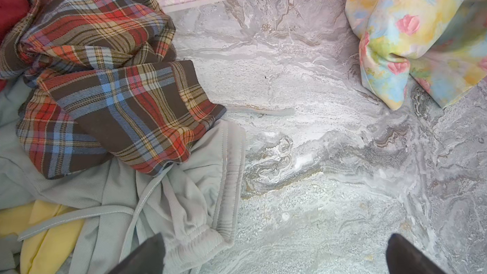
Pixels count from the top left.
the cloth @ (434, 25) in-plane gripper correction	0.269 metres right, 0.040 metres up
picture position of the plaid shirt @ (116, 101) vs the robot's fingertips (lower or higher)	higher
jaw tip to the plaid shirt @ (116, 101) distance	0.226 metres
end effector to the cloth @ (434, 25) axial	0.340 metres
